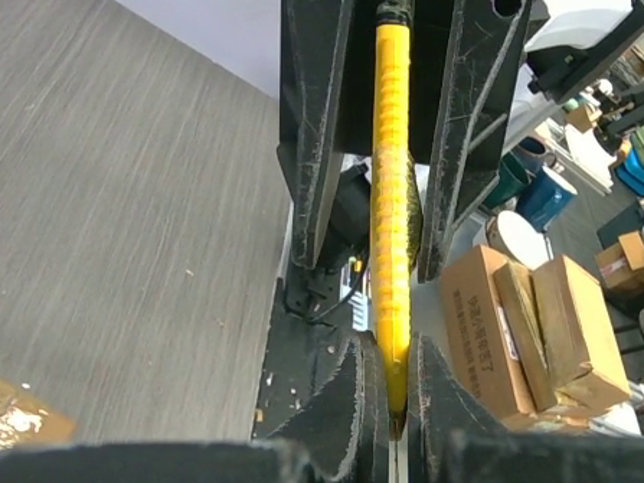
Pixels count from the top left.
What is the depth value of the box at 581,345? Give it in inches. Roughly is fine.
Around 26 in.
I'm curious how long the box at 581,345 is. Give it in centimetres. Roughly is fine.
Around 20 cm.
